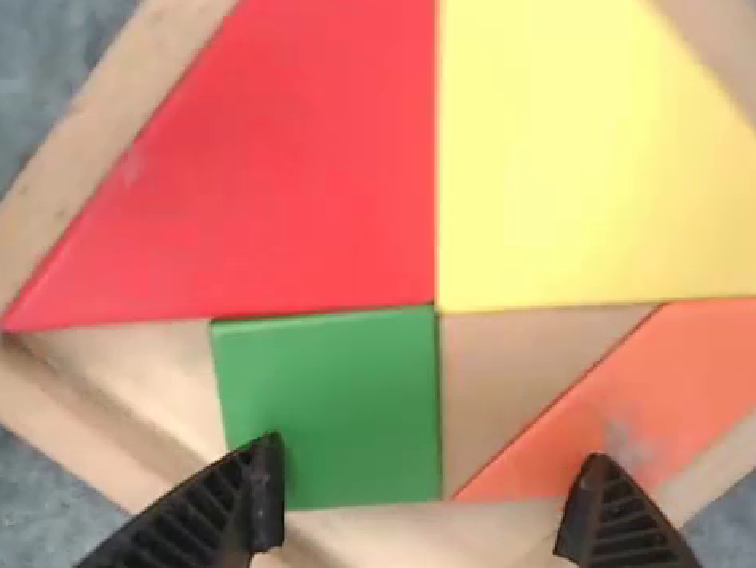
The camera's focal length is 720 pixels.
(1) Viewed upside down, would the green square look higher in the photo than the yellow triangle at (597,158)?
Solution: Yes
(2) Which vertical edge of the frame is not the closest one to the red triangle at (260,187), left or right?
Solution: Right
(3) Zoomed in at the bottom of this image and scrolling up, which of the yellow triangle at (597,158) or the green square comes into view first?
Solution: The green square
